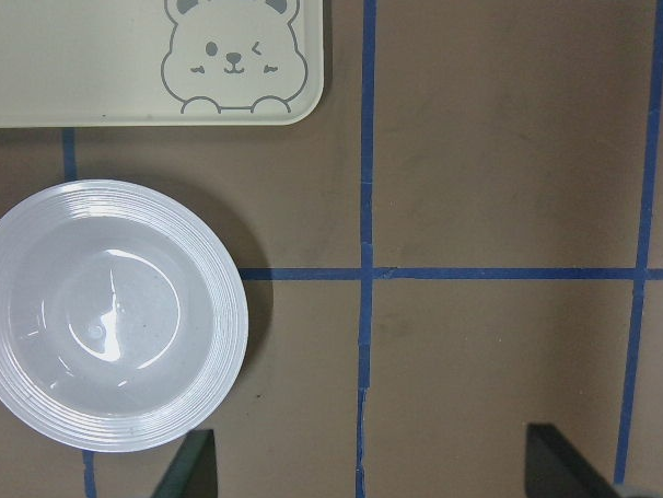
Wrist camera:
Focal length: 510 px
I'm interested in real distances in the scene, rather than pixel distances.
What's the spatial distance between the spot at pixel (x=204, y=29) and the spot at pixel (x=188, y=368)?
about 27 centimetres
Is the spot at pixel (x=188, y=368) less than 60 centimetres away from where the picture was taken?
yes
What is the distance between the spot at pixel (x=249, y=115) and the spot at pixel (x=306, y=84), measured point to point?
about 5 centimetres
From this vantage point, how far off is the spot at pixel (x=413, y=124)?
about 42 centimetres
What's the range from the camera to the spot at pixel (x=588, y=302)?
about 44 centimetres
